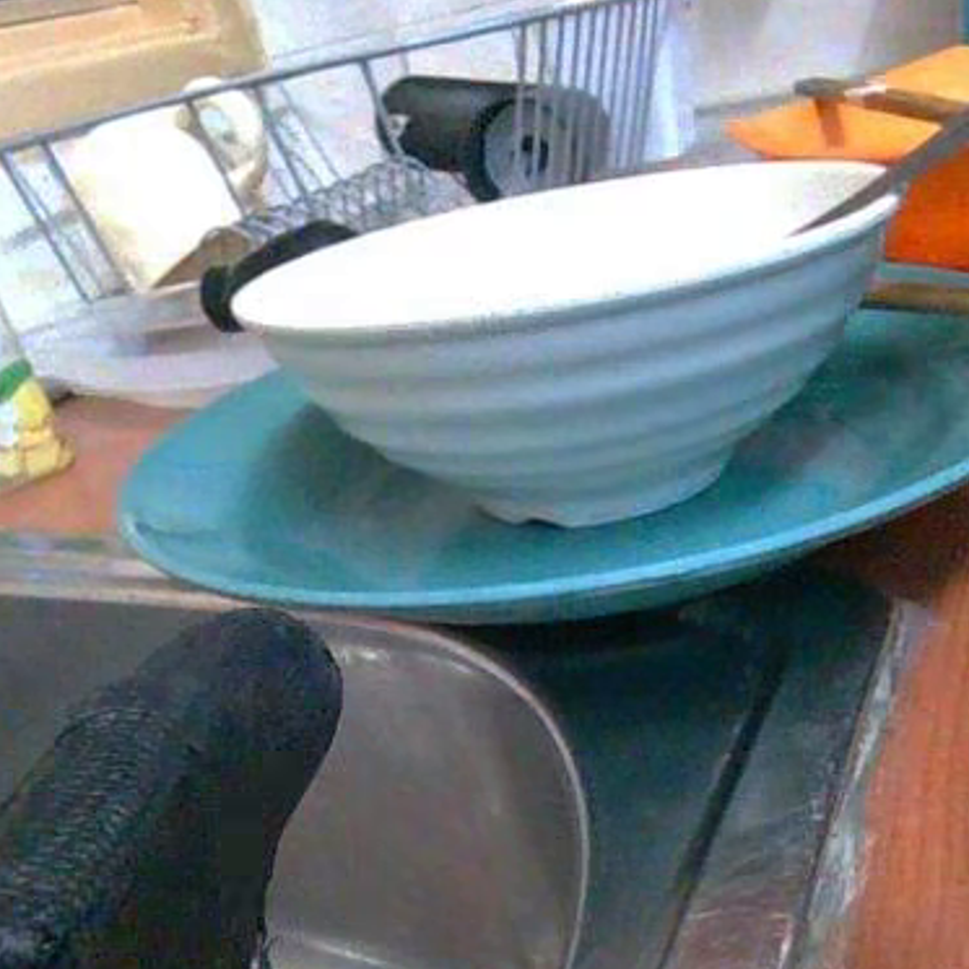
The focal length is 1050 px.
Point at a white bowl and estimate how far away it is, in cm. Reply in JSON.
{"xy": [567, 352], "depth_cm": 19.4}
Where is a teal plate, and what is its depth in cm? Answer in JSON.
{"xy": [255, 500], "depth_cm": 27.1}
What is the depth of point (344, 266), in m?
0.298
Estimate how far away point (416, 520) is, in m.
0.277
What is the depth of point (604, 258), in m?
0.322
